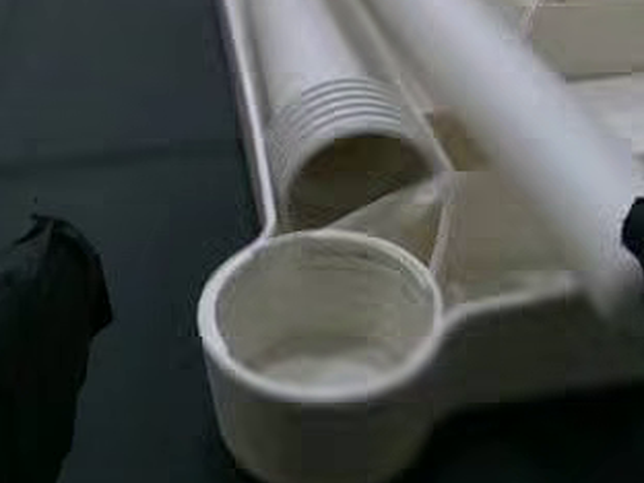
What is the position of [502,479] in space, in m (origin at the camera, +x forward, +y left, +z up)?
(0.195, -0.041, -0.054)

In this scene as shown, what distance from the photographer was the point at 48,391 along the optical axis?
0.09 metres

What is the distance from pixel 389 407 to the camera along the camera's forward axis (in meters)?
0.18

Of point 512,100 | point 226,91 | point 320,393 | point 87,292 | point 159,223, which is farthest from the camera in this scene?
point 226,91

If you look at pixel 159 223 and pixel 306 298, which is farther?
pixel 159 223

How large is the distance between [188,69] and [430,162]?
177 mm

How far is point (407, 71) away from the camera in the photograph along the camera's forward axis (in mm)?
278

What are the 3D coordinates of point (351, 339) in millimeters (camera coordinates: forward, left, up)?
(207, -7, -24)

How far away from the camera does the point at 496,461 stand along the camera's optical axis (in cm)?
19.9

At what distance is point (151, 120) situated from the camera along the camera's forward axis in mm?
330

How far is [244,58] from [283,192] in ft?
0.34

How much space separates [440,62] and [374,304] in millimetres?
76

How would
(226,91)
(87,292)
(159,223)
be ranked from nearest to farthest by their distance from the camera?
(87,292) < (159,223) < (226,91)

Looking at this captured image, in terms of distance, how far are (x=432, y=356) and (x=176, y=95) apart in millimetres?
205

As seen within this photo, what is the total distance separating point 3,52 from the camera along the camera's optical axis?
0.38 meters

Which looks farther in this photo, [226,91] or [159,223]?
[226,91]

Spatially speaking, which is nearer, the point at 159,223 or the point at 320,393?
the point at 320,393

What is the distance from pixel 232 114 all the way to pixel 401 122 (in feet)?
0.40

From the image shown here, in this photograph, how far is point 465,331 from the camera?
182 mm

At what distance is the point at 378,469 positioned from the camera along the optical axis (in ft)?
0.62

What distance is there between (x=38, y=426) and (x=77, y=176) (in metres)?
0.23

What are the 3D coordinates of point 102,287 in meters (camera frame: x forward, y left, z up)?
(0.102, 0.027, -0.006)

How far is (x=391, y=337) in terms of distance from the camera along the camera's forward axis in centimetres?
20.2
